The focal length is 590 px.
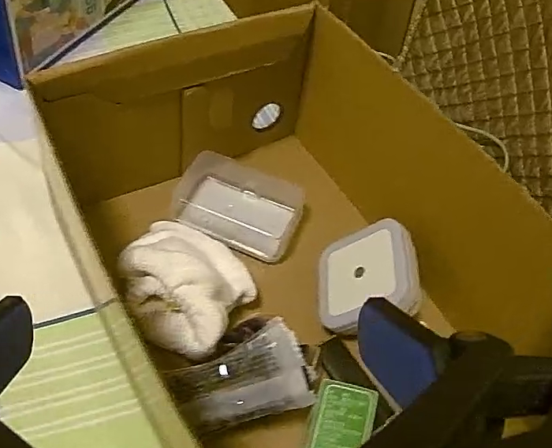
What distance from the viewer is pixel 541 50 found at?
0.720 metres

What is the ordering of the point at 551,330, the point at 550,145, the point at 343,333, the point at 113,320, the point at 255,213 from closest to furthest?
the point at 113,320
the point at 551,330
the point at 343,333
the point at 255,213
the point at 550,145

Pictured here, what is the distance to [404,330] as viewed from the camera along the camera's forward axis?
0.418ft

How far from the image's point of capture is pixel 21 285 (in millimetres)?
380

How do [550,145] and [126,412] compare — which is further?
[550,145]

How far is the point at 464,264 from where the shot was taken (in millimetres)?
371

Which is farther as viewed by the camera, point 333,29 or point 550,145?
point 550,145

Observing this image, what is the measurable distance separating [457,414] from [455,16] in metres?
0.863

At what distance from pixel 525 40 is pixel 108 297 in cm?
69.5

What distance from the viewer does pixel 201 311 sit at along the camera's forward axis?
1.078 ft

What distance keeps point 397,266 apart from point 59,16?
0.377 meters

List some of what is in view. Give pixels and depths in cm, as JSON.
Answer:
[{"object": "dark foil pouch", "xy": [252, 375], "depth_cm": 31.2}, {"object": "small white square container", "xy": [365, 273], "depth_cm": 37.4}]

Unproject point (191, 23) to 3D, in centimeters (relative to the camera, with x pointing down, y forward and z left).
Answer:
(-21.2, 59.4, 8.7)

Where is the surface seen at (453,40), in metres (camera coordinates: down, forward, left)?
(-0.274, 0.851, -0.279)

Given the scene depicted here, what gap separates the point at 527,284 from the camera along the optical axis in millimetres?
326

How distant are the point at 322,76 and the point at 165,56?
12.8 cm

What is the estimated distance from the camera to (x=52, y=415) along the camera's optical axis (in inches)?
12.95

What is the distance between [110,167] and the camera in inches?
16.01
